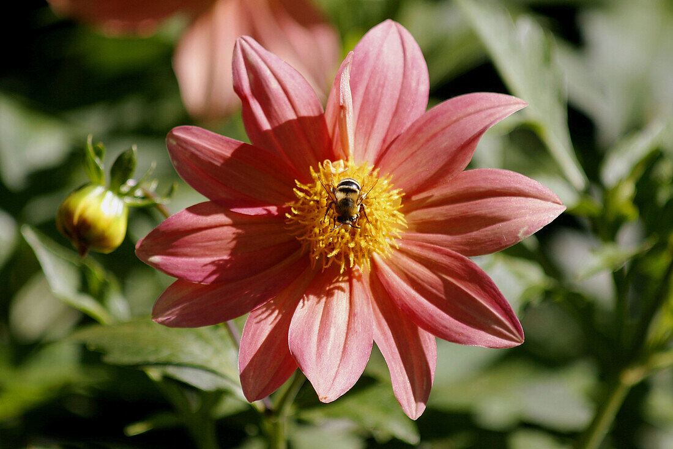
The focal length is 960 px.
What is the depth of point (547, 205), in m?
0.208
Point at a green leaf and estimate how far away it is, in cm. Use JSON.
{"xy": [169, 352], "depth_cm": 22.3}
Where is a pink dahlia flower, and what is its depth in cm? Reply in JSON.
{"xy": [335, 240], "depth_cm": 22.7}
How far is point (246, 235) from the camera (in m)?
0.220
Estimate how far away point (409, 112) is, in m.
0.222
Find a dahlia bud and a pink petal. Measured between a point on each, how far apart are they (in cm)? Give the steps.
Dahlia bud: pixel (93, 219), depth ≈ 21.5 cm
Pink petal: pixel (480, 212), depth ≈ 21.3 cm
Gap across the image ≈ 8.6 cm
Depth gap = 21.5 - 21.3 = 0.2 cm
Straight-line distance = sqrt(gap across the image^2 + depth gap^2) = sqrt(8.6^2 + 0.2^2) = 8.6 cm
